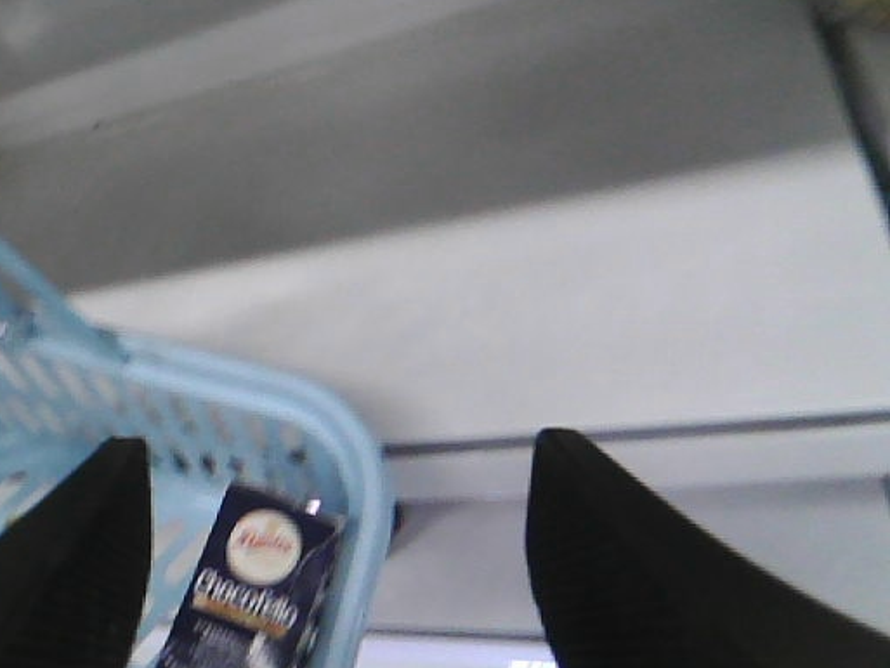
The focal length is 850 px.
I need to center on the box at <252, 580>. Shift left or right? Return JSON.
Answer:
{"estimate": "left"}
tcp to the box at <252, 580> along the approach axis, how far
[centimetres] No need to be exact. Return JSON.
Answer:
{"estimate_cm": 12}
